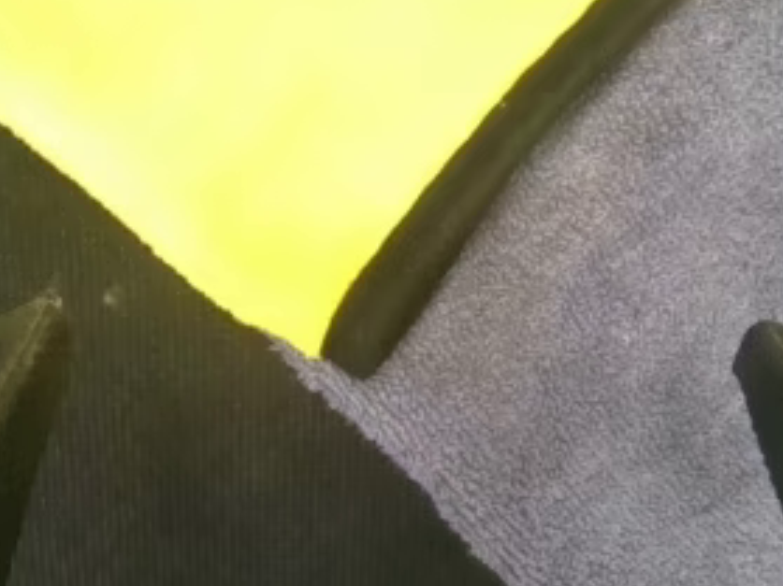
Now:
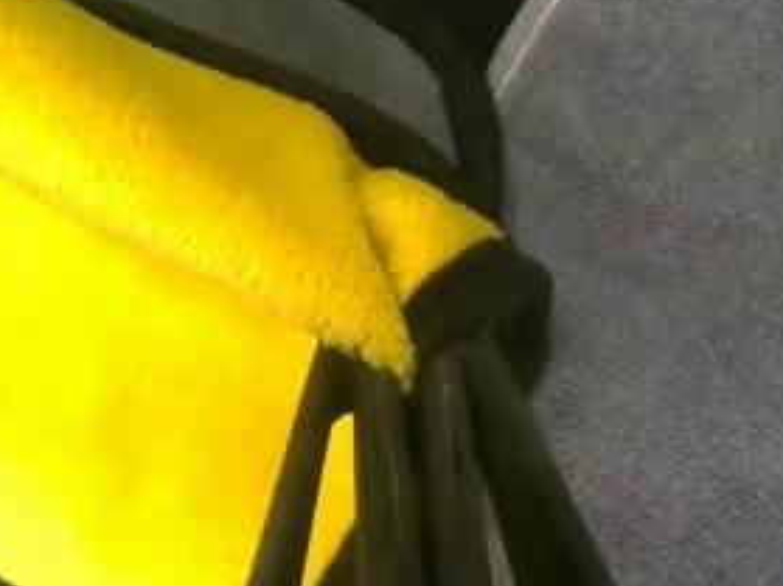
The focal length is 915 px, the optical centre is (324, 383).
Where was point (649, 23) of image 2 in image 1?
out of view
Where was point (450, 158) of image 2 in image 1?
out of view
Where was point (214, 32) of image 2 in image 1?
out of view
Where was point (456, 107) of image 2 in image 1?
out of view
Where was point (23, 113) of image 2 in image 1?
out of view
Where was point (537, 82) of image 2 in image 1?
out of view
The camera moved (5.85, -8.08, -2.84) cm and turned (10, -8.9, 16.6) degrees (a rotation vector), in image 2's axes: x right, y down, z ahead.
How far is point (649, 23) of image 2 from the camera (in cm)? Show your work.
Match in image 1: out of view, so can't triangulate
Depth ≈ 17.7 cm
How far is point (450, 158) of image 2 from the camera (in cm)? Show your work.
Match in image 1: out of view, so can't triangulate
Depth ≈ 17.6 cm
